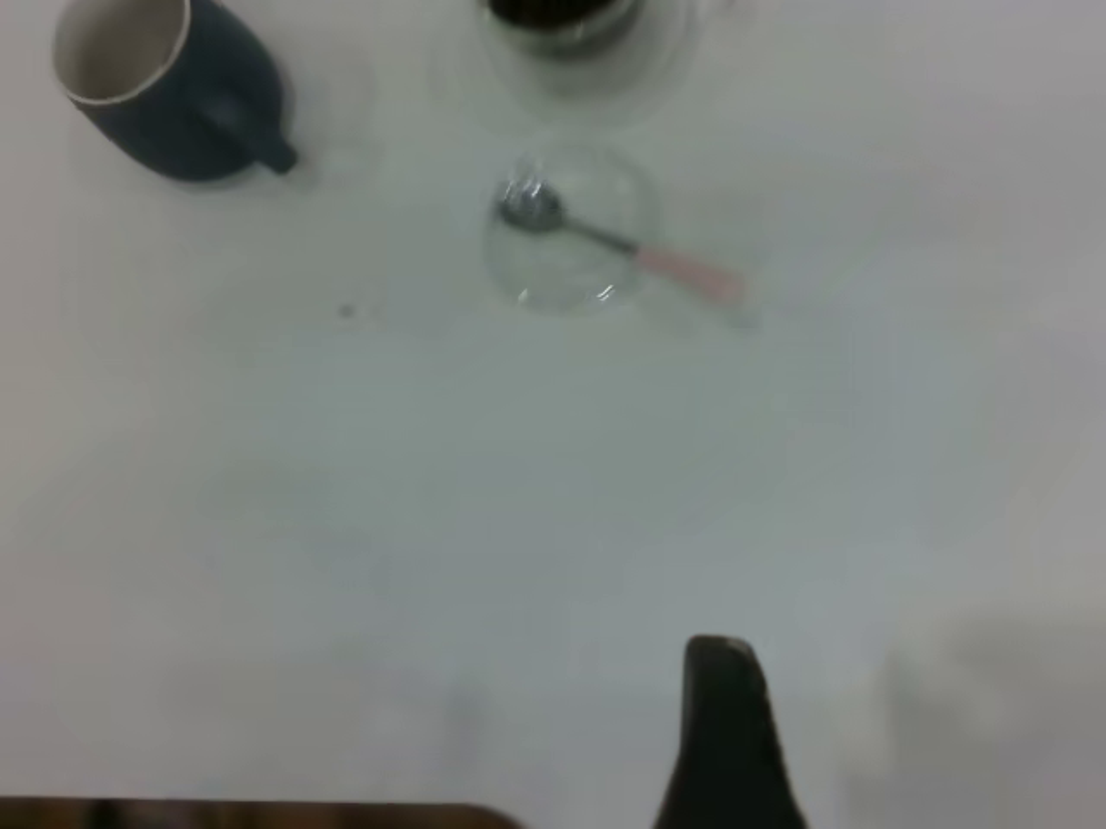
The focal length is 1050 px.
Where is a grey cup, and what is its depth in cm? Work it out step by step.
Location: (165, 87)
Endpoints: (63, 91), (284, 91)
Size in the image = 284 - 63 = 221 px
Actual size ≈ 10.8 cm
Depth = focal length · actual size / size in the image = 1050 · 10.8 / 221 = 51.3 cm
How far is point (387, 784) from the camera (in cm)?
48.8
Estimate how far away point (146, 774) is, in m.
0.525
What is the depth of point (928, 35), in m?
0.493
